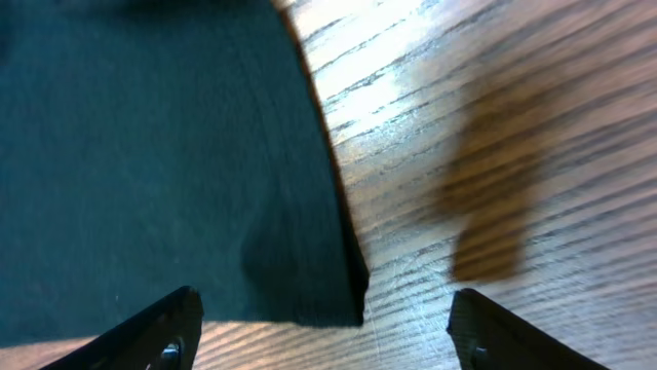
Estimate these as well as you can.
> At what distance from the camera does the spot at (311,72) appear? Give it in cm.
about 9.9 cm
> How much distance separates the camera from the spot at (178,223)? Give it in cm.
about 12.9 cm
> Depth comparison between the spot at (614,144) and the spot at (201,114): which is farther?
the spot at (201,114)
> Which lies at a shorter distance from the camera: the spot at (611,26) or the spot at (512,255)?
the spot at (611,26)
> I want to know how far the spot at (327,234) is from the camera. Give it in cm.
about 11.3 cm
